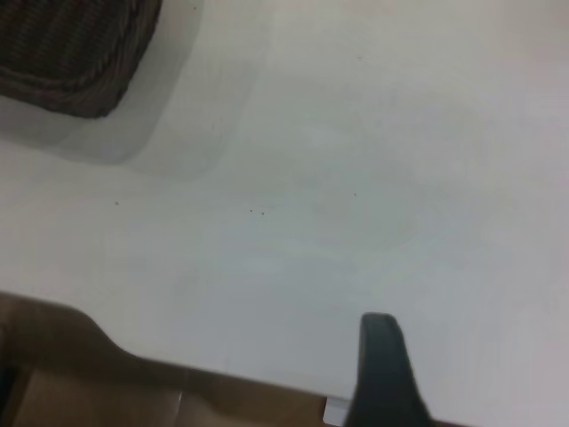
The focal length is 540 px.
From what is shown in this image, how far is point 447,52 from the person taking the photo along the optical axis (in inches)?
19.98

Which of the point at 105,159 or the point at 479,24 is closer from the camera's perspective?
the point at 105,159

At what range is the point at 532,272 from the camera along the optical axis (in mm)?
441

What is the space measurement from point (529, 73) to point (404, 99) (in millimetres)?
124

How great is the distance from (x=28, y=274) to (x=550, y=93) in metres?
0.47

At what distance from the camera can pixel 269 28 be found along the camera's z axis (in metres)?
0.50

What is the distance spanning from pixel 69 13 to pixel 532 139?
0.42 metres

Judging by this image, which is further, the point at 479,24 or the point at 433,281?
the point at 479,24

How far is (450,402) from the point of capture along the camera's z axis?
0.40 m

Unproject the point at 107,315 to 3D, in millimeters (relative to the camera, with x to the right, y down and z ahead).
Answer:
(-130, 73, 409)

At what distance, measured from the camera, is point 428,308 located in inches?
16.78

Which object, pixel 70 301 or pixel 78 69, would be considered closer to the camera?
pixel 70 301

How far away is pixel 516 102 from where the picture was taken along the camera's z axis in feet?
1.62

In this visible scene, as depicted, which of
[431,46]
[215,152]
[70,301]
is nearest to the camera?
[70,301]

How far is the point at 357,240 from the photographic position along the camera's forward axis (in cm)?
44.1

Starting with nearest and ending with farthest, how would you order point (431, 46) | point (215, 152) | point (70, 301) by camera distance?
point (70, 301), point (215, 152), point (431, 46)

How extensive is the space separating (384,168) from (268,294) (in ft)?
0.48

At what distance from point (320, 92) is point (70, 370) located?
0.87 m

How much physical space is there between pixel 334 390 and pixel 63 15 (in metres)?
0.39

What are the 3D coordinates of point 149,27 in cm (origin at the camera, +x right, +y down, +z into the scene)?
(-10.3, -15.2, 43.2)

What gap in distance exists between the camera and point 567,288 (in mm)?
439

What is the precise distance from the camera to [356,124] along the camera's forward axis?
477 mm

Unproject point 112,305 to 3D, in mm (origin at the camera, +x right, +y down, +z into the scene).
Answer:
(-126, 66, 412)
